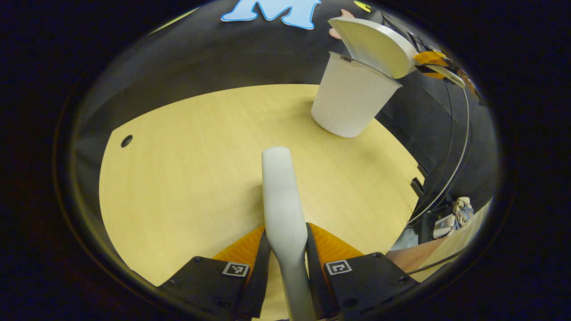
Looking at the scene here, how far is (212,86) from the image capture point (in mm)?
432

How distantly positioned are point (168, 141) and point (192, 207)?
0.23 meters

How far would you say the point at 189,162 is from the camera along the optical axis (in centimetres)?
28.2

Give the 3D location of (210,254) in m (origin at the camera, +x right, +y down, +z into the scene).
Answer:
(-0.143, 0.190, 0.183)

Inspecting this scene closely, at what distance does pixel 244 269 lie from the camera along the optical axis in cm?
6.4

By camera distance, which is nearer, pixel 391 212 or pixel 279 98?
pixel 391 212

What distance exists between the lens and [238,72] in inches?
17.24

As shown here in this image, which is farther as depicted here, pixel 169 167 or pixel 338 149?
pixel 338 149

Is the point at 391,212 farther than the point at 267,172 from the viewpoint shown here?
Yes

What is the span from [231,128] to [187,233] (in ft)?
1.06

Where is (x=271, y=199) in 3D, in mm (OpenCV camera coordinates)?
(-17, 40, 137)

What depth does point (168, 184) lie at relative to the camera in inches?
9.30

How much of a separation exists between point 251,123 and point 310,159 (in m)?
0.21

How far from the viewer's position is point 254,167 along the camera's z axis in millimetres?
323

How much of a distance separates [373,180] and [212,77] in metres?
0.70

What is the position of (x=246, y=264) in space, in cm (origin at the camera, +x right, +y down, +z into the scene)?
(-2.8, 7.6, 7.0)

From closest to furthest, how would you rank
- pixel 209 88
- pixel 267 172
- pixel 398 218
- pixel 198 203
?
pixel 267 172 → pixel 198 203 → pixel 398 218 → pixel 209 88

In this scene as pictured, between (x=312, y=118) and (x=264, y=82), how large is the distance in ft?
1.02

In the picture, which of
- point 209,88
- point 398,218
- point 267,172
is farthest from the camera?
point 209,88

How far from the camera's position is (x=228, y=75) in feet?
1.40

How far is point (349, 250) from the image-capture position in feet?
0.29

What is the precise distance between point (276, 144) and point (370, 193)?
30.9 cm

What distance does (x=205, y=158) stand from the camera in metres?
0.30
